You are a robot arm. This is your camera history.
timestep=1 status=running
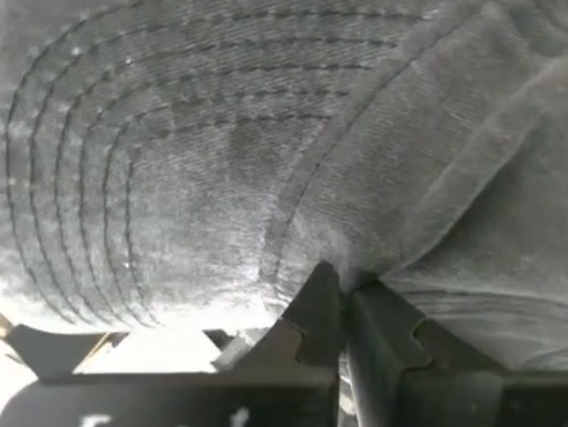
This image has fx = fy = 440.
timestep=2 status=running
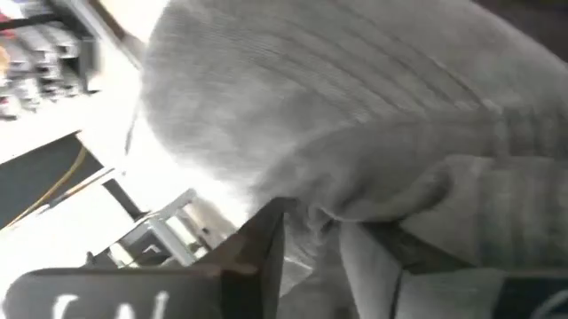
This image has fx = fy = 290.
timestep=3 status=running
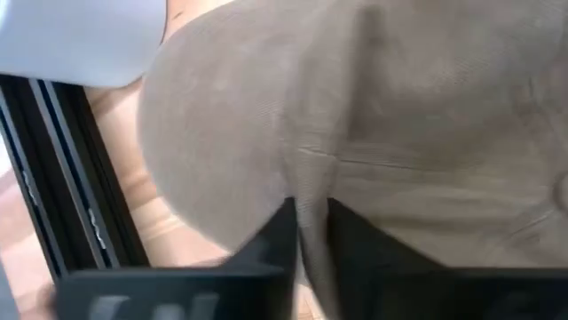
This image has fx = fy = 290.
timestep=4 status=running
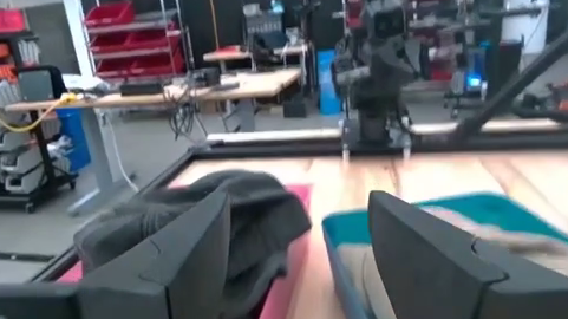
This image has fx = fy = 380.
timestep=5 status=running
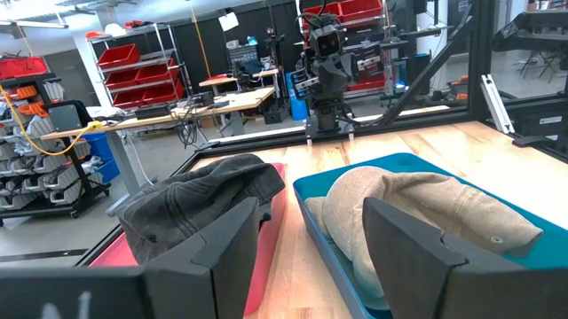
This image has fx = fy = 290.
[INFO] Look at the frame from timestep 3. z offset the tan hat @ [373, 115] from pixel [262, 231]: 1.5 inches.
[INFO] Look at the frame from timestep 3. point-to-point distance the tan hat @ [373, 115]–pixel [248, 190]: 2.3 inches.
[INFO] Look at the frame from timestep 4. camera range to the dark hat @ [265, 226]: 11.9 inches.
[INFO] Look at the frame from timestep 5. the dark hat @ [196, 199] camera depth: 11.8 inches.
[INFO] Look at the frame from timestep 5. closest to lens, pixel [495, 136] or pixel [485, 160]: Pixel [485, 160].
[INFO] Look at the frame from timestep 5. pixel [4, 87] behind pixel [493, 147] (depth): 61.3 inches.
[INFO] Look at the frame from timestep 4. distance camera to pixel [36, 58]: 100.7 inches.
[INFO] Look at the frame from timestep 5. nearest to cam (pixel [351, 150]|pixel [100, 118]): Pixel [351, 150].
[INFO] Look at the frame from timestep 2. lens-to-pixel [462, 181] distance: 2.8 inches.
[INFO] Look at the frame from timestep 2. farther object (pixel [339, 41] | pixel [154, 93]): Pixel [154, 93].
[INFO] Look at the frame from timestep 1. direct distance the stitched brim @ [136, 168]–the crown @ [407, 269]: 2.7 inches.
